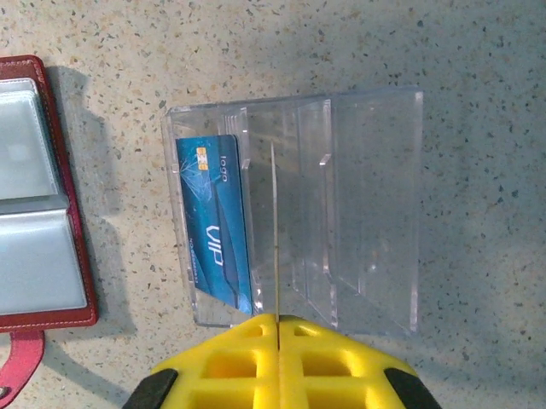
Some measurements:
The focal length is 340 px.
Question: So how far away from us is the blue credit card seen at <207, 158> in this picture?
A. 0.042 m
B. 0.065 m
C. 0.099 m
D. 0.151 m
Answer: D

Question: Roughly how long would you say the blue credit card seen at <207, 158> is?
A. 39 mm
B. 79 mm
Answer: B

